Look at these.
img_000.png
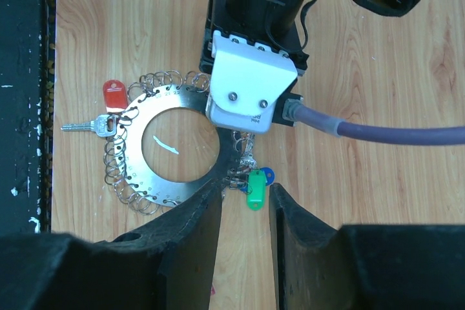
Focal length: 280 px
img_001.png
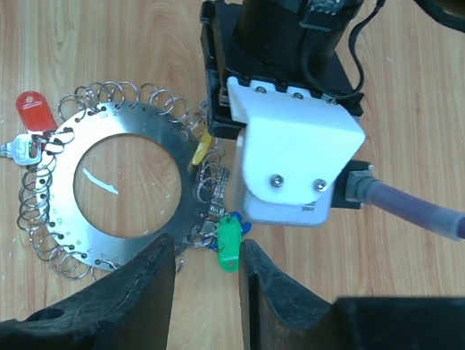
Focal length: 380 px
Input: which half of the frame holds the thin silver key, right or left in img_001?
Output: Left
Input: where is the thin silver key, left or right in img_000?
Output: Left
